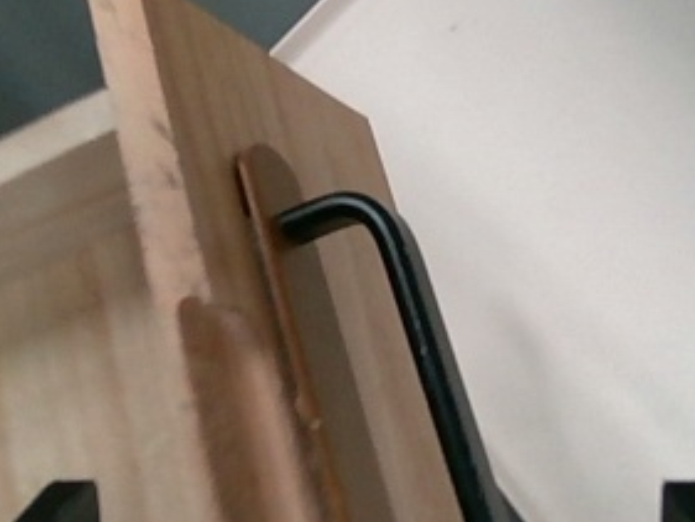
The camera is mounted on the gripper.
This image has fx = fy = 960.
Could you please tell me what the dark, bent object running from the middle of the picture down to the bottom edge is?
A black handle
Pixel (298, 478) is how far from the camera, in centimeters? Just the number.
18.4
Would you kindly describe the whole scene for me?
This is a tilted close-up of a light wooden piece, seemingly an open drawer, with a black bar handle fixed to its front. A plain whitish surface fills the right side, and a dark grey-blue area shows at the top left. Two dark tips, probably the gripper's, poke in at the bottom corners.
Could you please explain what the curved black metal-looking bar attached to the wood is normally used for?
It is normally gripped to pull something open or push it closed.
